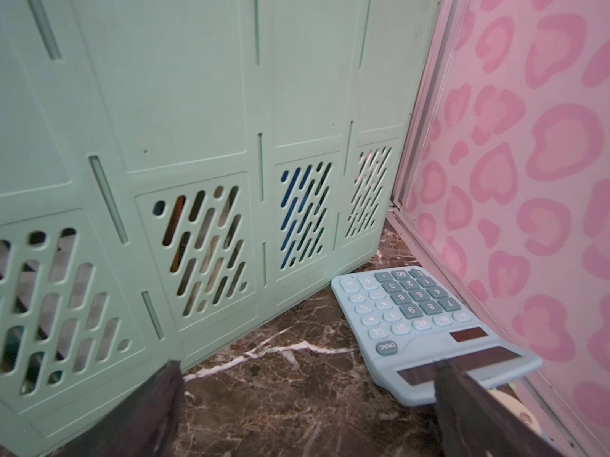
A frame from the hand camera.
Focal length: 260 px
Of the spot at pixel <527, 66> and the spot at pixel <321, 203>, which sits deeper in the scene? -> The spot at pixel <527, 66>
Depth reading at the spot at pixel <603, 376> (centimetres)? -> 23.4cm
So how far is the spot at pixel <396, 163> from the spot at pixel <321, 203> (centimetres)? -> 10.4cm
